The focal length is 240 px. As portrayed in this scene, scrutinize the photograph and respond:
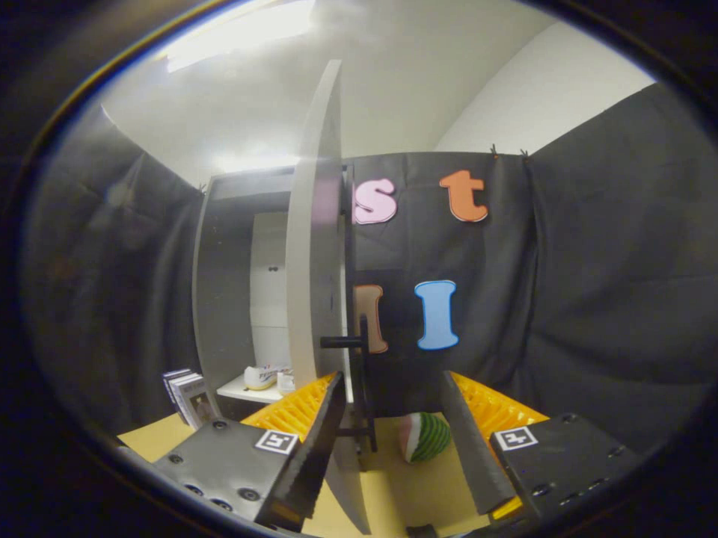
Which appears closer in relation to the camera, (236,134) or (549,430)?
(549,430)

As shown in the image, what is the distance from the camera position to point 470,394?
0.105m

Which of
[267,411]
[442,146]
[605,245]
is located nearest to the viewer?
[267,411]

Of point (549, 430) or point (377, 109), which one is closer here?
point (549, 430)

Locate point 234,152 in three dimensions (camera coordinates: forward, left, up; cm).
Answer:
(168.6, 111.6, 113.7)

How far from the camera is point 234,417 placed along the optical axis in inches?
19.16

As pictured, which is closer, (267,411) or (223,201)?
(267,411)

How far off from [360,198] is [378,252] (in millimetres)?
279

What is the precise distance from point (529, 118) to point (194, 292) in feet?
5.171

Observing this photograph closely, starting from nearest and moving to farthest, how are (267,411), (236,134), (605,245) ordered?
(267,411), (605,245), (236,134)

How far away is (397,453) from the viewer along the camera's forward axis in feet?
1.786

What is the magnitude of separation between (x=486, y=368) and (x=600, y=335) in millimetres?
491

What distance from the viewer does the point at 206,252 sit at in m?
0.523

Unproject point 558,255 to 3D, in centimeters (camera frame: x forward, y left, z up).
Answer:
(65.7, -69.6, 6.3)

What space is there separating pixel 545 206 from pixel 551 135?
1.396ft

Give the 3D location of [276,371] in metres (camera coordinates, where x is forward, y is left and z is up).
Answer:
(0.565, 0.226, -0.301)

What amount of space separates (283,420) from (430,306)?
0.867 m

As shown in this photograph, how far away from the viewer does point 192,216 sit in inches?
41.40

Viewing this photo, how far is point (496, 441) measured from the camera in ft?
0.179

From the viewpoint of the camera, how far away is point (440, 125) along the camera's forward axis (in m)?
1.759

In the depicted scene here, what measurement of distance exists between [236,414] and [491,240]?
1112mm

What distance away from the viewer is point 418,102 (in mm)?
1458

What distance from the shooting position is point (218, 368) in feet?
1.628
